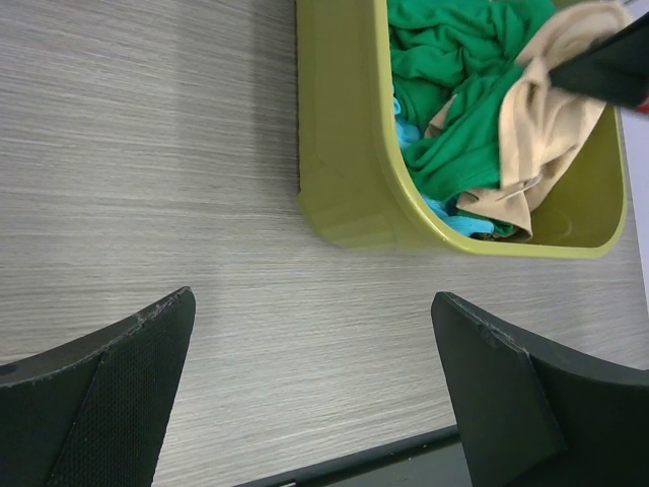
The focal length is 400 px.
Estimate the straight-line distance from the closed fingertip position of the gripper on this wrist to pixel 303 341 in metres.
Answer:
0.227

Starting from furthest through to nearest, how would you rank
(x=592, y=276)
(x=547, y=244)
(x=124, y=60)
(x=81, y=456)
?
(x=592, y=276), (x=547, y=244), (x=124, y=60), (x=81, y=456)

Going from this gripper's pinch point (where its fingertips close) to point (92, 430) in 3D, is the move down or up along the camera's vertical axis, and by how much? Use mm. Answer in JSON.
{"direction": "down", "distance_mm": 19}

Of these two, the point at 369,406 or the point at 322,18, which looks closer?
the point at 322,18

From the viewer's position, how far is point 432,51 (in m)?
0.349

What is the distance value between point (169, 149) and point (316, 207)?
0.427 feet

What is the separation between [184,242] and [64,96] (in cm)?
13.8

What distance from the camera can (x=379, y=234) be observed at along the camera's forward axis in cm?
28.7

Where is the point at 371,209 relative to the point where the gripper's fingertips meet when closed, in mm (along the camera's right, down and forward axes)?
(35, -43, 121)

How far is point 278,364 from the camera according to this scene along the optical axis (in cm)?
35.0

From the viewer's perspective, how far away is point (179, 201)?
0.324 meters

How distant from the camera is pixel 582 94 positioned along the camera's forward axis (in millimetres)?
289

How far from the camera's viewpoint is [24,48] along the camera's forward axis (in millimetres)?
284

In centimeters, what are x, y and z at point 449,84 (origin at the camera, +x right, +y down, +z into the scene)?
(11.2, -14.5, 35.7)

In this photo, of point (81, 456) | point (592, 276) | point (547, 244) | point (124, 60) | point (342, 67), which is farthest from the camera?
point (592, 276)

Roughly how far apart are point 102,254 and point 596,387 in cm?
31.1

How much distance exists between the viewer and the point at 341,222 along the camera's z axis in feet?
1.050

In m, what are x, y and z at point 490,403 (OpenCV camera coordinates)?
(0.042, 0.040, 0.100)

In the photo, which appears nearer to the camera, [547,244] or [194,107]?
[194,107]

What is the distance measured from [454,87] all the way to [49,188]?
1.107 feet

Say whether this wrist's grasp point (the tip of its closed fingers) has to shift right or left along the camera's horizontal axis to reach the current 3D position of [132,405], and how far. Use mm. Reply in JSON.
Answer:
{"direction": "left", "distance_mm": 44}

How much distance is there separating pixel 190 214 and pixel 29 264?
0.376 feet

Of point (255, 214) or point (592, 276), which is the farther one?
point (592, 276)

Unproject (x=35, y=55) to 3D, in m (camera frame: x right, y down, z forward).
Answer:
(-0.211, -0.138, 0.286)

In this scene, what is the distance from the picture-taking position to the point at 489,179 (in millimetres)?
299

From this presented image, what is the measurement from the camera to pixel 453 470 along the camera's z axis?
42.4cm

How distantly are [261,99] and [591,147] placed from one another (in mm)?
317
